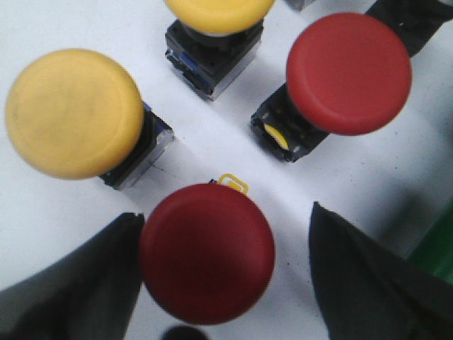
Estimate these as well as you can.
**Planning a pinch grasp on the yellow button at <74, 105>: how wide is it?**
1.5 inches

